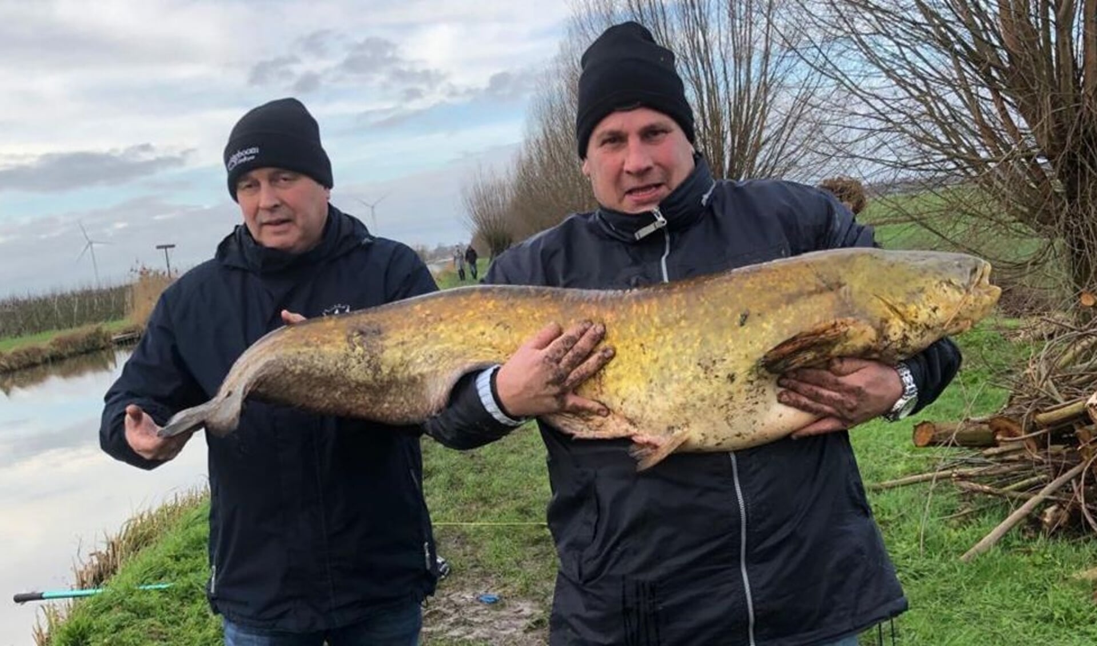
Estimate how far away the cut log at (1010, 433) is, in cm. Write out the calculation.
Endpoints: (989, 427), (1038, 437)
Actual size ≈ 32.9 cm
Size in the image = √((1038 − 989)² + (437 − 427)²) = 50 px
Focal length ≈ 870 px
Depth = focal length × actual size / size in the image = 870 × 32.9 / 50 = 572.5 cm
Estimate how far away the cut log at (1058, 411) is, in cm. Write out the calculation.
Endpoints: (1032, 422), (1086, 407)
Actual size ≈ 34.3 cm
Size in the image = √((1086 − 1032)² + (422 − 407)²) = 56 px
Depth = focal length × actual size / size in the image = 870 × 34.3 / 56 = 532.9 cm
